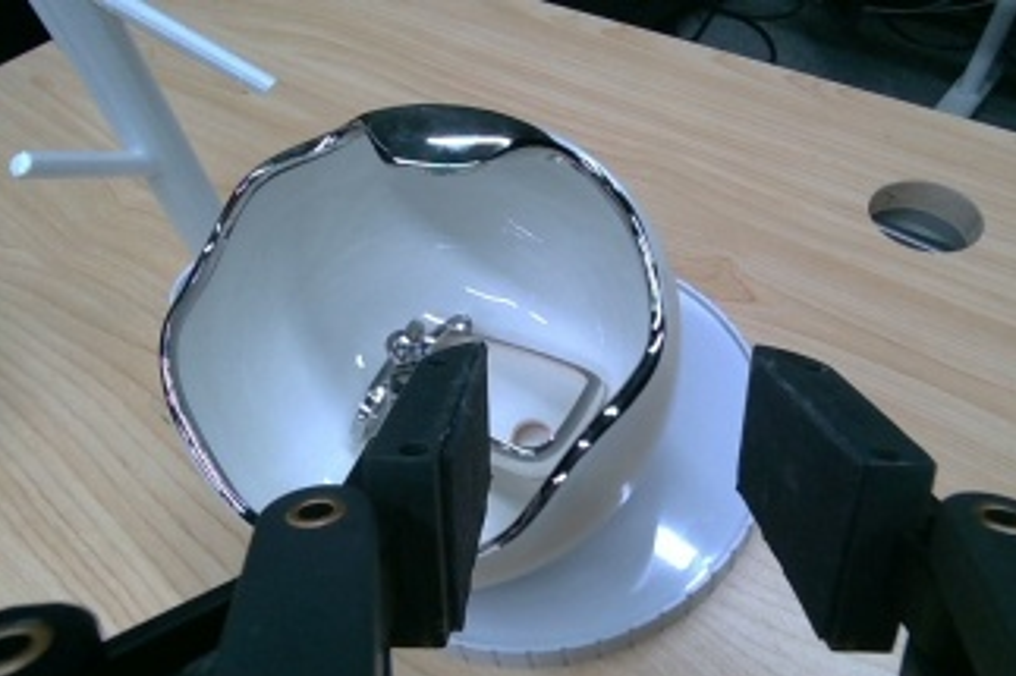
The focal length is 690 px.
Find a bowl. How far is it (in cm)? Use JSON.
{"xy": [432, 231], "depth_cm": 22.2}
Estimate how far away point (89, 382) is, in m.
0.282
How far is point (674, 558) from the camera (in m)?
0.210
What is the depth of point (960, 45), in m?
1.620
